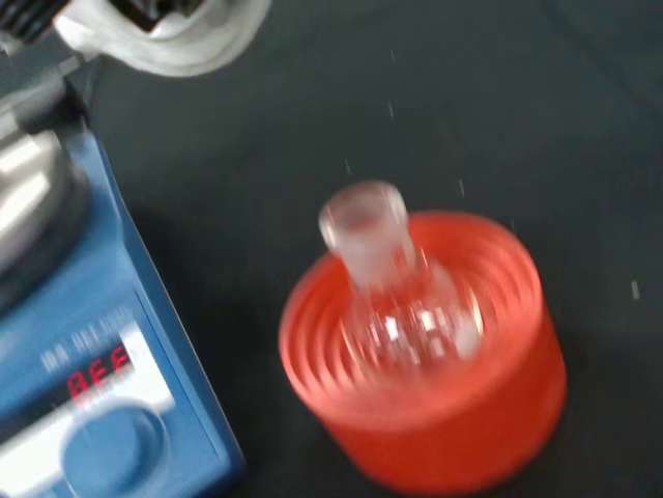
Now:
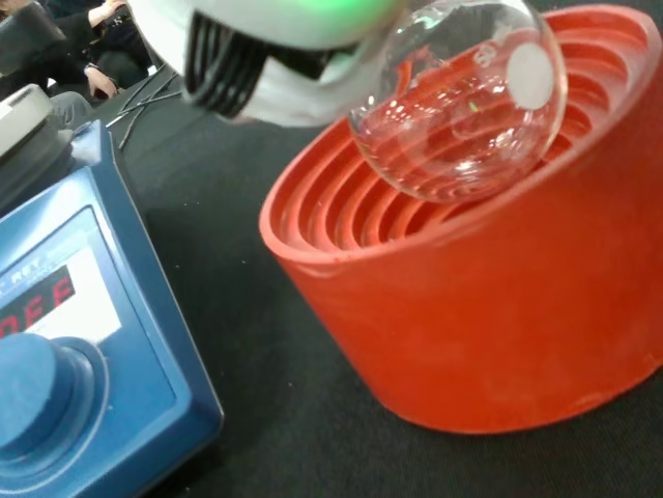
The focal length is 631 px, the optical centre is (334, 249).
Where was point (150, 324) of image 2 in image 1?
[195, 399]
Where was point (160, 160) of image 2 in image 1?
[134, 137]
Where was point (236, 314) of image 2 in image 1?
[235, 352]
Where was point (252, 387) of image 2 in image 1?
[254, 424]
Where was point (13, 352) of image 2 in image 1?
[102, 421]
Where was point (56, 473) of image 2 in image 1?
out of view
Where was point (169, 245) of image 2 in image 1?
[163, 255]
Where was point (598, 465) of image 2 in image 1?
out of view
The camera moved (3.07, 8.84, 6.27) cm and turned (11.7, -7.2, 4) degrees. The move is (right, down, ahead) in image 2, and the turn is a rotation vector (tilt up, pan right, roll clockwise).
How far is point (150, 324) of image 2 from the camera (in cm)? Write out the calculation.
Match in image 1: (195, 399)
Lens distortion: small
Corrected for the turn = (195, 399) rotated by (-11.7, 7.2, -4) degrees = (285, 547)
Parallax in y = 547 - 324 = 223 px
Pixels from centre = 547 - 249 = 298 px
Depth = (focal length · move down - pixels from centre · move ahead) / parallax = (631 · 8.84 - 298 · 6.27) / 223 = (5578.04 - 1868.46) / 223 = 3709.58 / 223 = 16.6 cm
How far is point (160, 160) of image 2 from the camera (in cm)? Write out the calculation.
Match in image 1: (134, 137)
Lens distortion: small
Corrected for the turn = (134, 137) rotated by (-11.7, 7.2, -4) degrees = (218, 279)
Parallax in y = 279 - 160 = 119 px
Pixels from centre = 279 - 249 = 30 px
Depth = (focal length · move down - pixels from centre · move ahead) / parallax = (631 · 8.84 - 30 · 6.27) / 119 = (5578.04 - 188.1) / 119 = 5389.94 / 119 = 45.3 cm
